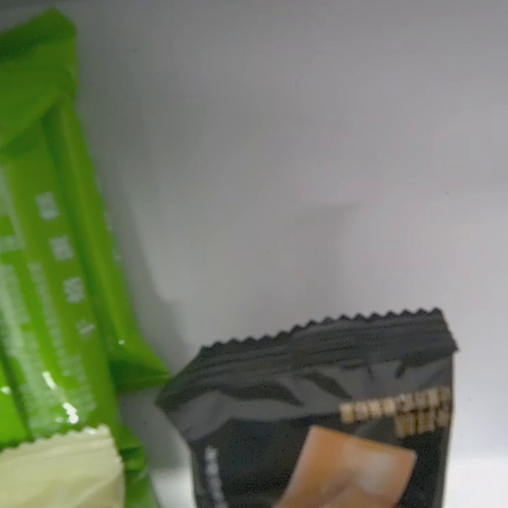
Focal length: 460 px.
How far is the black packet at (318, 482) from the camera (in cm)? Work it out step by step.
True span ≈ 3.7 cm
Opposite edges: (194, 482), (443, 482)
Span in the image = 443 − 194 = 249 px
Depth = focal length × true span ÷ span in the image = 460 × 3.7 ÷ 249 = 6.8 cm
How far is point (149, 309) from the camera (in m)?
0.108
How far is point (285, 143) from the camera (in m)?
0.105
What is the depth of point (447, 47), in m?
0.103
